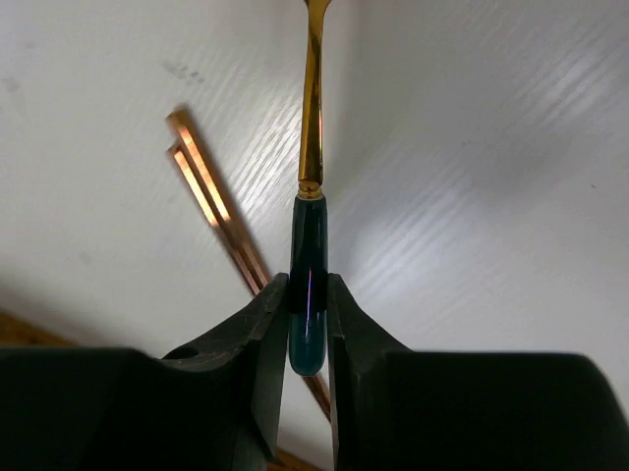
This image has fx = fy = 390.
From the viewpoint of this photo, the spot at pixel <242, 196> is 16.7 cm away.
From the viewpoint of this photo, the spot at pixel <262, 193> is 16.5 cm away.
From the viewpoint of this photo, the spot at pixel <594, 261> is 16.6 cm away.
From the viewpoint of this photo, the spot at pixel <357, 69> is 13.4 cm away.
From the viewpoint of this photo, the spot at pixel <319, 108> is 12.4 cm away.
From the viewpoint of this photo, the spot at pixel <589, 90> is 13.0 cm away.
